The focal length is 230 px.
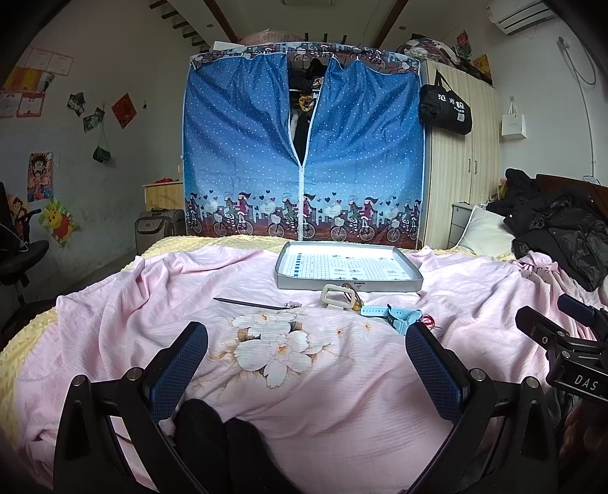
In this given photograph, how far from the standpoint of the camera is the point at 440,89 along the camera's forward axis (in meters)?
0.990

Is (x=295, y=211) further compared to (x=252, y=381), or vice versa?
(x=295, y=211)

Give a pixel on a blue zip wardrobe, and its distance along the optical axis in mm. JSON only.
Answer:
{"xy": [304, 151], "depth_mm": 1252}

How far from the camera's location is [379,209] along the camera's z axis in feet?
4.294

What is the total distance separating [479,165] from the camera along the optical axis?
1.234m

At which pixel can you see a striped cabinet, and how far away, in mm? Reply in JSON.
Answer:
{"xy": [460, 163], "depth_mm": 1248}

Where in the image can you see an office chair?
[19,250]

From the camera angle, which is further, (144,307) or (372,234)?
(372,234)

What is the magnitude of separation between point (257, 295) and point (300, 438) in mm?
297

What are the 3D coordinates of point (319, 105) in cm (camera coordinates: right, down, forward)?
(8.0, -86.5, 113.8)

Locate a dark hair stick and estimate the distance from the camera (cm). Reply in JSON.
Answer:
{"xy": [247, 303], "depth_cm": 40.5}

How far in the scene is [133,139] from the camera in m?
1.814

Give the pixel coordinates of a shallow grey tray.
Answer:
(351,283)

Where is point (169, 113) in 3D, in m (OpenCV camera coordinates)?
(-1.584, -1.660, 2.002)

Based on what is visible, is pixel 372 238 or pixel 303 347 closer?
pixel 303 347

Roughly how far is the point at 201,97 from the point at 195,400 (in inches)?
62.57

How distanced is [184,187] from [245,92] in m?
0.709

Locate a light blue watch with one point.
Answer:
[395, 314]

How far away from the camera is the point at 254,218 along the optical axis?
1.348m

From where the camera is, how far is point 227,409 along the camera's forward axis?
0.207 m

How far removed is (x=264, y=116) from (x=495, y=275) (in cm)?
133.2

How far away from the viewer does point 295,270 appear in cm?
59.7

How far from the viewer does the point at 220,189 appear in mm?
1300
